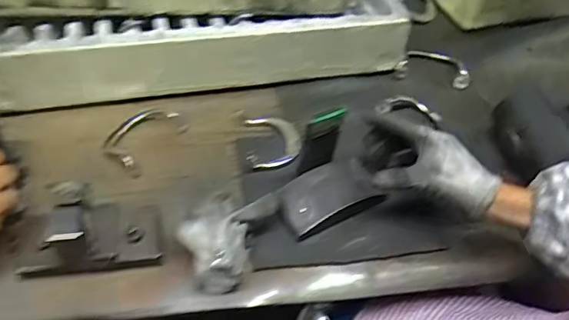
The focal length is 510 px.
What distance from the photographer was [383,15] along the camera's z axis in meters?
0.676

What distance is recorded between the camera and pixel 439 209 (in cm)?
59.7

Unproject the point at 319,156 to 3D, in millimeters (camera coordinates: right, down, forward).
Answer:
(39, -4, 562)

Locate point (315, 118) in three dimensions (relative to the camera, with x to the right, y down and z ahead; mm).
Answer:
(31, -40, 502)

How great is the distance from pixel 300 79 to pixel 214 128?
0.147 m

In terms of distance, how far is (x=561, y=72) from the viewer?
751 mm

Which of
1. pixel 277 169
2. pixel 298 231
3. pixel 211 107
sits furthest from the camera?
pixel 211 107

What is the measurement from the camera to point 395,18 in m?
0.679

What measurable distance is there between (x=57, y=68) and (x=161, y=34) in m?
0.127

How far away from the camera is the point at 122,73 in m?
0.627

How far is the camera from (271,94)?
0.692 m

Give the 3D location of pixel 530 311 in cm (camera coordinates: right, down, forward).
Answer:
(26.3, 16.2, 54.6)

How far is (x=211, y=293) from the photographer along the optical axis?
49.0 cm

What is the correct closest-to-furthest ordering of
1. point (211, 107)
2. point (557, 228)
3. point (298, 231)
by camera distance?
point (557, 228) < point (298, 231) < point (211, 107)

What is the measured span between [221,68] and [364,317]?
349 millimetres

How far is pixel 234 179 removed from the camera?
59.0 cm

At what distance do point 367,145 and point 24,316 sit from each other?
0.379m

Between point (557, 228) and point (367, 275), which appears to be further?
point (367, 275)

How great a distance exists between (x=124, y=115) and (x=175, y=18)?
0.141 m

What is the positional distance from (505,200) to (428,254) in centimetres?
10.3

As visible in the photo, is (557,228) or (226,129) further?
(226,129)

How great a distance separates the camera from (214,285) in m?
0.491

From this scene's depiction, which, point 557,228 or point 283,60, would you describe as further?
point 283,60
